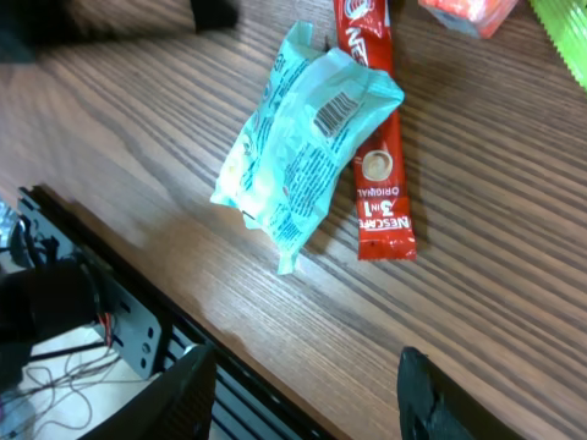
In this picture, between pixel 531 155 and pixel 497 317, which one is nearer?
pixel 531 155

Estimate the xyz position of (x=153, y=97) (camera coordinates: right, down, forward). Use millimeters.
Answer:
(-110, -97, 314)

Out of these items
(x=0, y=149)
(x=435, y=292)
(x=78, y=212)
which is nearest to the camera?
(x=435, y=292)

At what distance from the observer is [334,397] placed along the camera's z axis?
10.62 inches

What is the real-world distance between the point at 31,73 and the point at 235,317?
330 mm

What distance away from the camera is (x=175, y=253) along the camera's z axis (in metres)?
0.333

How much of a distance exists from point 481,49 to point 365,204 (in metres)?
0.093

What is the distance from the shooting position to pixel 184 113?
29.9cm

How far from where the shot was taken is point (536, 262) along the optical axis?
0.615 ft

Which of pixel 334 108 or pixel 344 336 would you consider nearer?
pixel 334 108

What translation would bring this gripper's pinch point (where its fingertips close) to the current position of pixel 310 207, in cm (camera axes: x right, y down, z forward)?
(0.6, -4.2, 12.2)

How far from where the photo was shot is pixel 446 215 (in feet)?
0.679

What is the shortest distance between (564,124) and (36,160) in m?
0.476

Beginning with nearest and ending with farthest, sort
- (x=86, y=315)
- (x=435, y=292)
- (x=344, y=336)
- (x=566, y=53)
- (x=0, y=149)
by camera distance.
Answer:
(x=566, y=53), (x=435, y=292), (x=344, y=336), (x=86, y=315), (x=0, y=149)

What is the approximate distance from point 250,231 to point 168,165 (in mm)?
93

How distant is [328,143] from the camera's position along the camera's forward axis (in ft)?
0.630

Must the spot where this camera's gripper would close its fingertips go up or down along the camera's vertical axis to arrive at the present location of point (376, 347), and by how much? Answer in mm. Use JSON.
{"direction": "down", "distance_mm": 45}

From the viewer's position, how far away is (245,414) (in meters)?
0.296

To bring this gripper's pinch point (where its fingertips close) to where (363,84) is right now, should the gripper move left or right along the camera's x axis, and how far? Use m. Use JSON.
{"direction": "right", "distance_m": 0.031}

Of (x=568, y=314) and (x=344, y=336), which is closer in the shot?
(x=568, y=314)

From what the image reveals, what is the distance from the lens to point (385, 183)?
20.5cm

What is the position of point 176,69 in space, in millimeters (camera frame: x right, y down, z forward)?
(-86, -112, 295)

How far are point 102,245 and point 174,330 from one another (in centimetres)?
12.5

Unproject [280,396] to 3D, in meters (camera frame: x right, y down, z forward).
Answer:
(-0.009, 0.131, 0.294)

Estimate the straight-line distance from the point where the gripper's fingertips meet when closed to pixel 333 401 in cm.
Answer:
19.9

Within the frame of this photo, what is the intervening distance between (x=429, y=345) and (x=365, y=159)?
0.113m

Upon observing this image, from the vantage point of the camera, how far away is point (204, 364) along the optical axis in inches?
3.38
